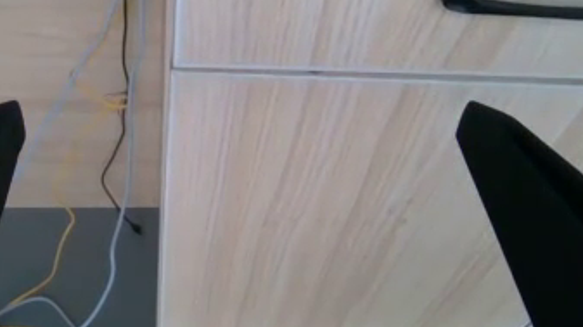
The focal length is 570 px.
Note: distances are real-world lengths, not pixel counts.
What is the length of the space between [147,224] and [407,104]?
2.892ft

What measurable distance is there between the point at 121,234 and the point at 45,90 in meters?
0.353

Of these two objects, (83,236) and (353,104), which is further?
(83,236)

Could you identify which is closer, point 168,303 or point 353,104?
point 353,104

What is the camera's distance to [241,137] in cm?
41.2

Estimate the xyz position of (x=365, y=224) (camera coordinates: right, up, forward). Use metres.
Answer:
(0.060, -0.051, 0.506)

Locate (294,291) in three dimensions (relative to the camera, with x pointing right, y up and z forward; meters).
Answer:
(0.001, -0.124, 0.577)

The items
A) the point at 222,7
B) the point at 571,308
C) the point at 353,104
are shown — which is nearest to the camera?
the point at 571,308

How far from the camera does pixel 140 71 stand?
36.55 inches

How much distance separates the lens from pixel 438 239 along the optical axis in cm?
53.5

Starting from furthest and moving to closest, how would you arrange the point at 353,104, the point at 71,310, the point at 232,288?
the point at 71,310, the point at 232,288, the point at 353,104

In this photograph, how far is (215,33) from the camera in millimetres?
346

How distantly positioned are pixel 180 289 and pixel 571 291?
1.630 ft

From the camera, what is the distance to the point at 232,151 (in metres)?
0.423

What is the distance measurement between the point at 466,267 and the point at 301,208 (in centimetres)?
18.9

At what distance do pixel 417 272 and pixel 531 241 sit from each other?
1.558 feet

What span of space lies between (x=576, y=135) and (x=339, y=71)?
0.194 metres

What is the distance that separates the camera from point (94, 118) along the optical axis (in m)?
1.008

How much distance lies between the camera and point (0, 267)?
3.565 feet

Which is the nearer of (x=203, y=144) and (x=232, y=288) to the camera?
(x=203, y=144)

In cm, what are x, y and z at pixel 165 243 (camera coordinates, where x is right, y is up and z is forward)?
(-11.1, -7.0, 50.2)

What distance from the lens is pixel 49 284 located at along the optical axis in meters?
1.079

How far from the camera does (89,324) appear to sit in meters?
1.049
